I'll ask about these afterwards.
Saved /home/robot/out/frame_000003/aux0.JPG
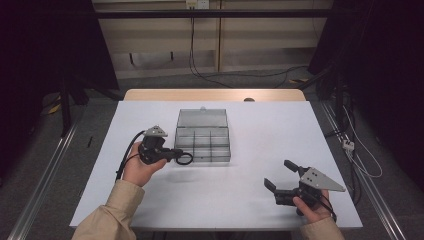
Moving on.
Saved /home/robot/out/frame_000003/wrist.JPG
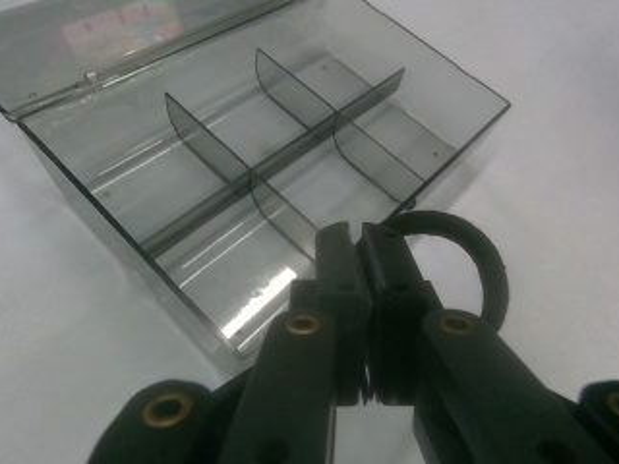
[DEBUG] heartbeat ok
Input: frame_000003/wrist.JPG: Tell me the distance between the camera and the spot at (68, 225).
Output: Approx. 18.3 cm
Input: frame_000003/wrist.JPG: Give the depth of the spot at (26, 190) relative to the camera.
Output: Approx. 18.8 cm
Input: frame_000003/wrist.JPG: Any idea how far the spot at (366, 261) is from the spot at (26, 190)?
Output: Approx. 17.0 cm
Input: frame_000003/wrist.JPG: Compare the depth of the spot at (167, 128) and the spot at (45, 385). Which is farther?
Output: The spot at (167, 128)
